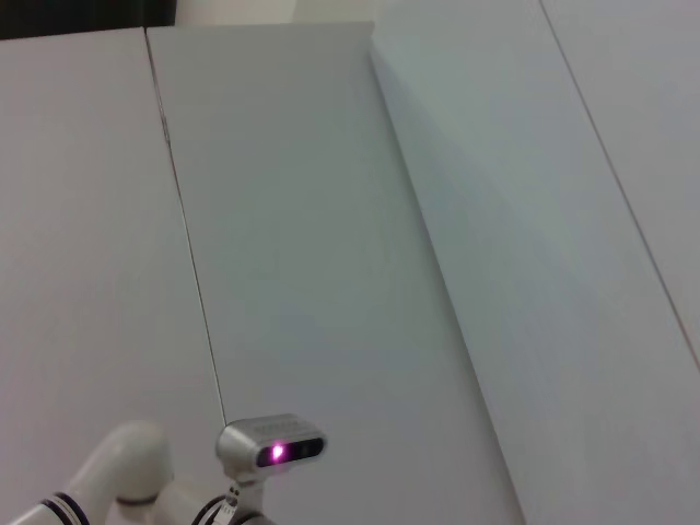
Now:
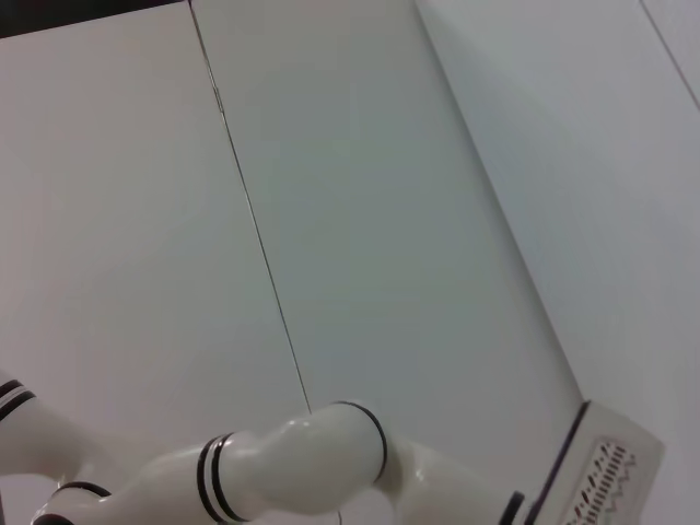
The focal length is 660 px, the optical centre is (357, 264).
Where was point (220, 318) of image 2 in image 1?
[147, 353]
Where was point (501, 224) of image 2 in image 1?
[437, 275]
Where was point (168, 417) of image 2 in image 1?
[84, 454]
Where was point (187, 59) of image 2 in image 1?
[136, 86]
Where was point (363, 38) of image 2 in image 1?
[316, 82]
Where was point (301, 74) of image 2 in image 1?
[251, 112]
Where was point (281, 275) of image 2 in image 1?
[215, 312]
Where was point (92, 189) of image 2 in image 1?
[24, 211]
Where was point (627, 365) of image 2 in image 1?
[546, 424]
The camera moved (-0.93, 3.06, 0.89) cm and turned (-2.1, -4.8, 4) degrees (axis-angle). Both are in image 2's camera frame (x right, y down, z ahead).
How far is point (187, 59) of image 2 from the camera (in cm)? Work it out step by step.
Same point in image 1: (136, 86)
Lens distortion: small
Corrected for the turn = (136, 86) rotated by (2.1, 4.8, -4) degrees = (182, 78)
Parallax in y = 78 - 59 = 19 px
Pixels from centre = 78 - 264 = -186 px
Depth = (focal length * move down - pixels from centre * move ahead) / parallax = (660 * 3.06 - (-186) * 0.89) / 19 = (2019.6 - (-165.54)) / 19 = 2185.14 / 19 = 115.0 cm
